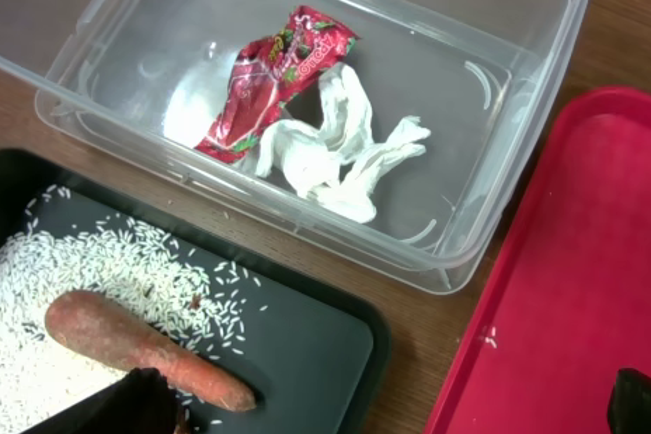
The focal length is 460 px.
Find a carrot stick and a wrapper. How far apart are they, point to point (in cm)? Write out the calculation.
Carrot stick: at (138, 350), depth ≈ 25.5 cm
Wrapper: at (272, 83), depth ≈ 28.8 cm
Offset across the image ≈ 17.4 cm
Depth offset = 28.8 - 25.5 = 3.3 cm
Total distance = sqrt(offset across the image^2 + depth offset^2) = sqrt(17.4^2 + 3.3^2) = 17.7 cm
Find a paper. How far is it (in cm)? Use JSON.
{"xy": [336, 153], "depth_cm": 28.0}
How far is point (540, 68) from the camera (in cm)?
23.9
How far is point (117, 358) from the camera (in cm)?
25.2
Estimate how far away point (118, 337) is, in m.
0.253
